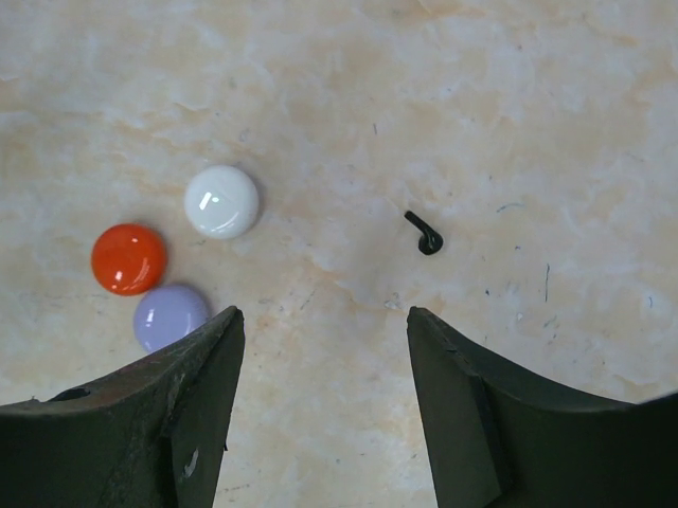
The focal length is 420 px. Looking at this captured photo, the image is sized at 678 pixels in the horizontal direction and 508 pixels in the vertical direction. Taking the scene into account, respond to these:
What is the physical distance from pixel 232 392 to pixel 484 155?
0.225 metres

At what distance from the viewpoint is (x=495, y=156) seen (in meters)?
0.275

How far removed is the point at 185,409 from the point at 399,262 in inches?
8.10

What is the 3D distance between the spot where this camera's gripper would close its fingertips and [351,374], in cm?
14.1

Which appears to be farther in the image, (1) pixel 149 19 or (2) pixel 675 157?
(1) pixel 149 19

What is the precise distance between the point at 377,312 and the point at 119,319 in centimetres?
18.2

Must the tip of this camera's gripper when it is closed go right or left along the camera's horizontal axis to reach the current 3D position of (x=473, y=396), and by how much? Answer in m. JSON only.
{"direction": "right", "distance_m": 0.030}

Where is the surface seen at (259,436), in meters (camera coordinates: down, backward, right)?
(0.122, -0.281, -0.054)

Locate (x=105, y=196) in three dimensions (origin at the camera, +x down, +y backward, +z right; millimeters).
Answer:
(-44, -295, -167)

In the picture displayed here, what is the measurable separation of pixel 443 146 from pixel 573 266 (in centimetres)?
11.6

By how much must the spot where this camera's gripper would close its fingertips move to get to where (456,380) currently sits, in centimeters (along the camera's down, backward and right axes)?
(0.7, 5.6, 3.0)

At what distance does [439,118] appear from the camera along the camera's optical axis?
0.279m

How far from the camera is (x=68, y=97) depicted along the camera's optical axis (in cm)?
30.0

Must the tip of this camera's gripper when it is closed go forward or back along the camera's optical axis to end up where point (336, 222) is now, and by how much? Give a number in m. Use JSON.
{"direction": "forward", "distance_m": 0.133}

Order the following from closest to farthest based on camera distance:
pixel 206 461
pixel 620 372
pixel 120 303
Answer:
pixel 206 461, pixel 620 372, pixel 120 303

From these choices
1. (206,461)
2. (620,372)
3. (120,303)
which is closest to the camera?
(206,461)

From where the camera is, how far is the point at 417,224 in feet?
0.883

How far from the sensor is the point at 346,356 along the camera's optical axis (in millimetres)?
278

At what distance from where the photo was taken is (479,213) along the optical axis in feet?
0.901

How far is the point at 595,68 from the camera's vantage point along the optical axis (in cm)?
27.2

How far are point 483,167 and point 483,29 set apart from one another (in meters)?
0.095

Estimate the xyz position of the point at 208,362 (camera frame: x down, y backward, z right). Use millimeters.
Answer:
(26, -103, -32)

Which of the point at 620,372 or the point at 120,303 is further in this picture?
the point at 120,303

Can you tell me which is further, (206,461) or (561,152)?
(561,152)

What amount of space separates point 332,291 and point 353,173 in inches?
3.21

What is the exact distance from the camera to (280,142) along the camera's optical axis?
0.940 feet

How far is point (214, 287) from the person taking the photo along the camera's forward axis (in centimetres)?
28.7
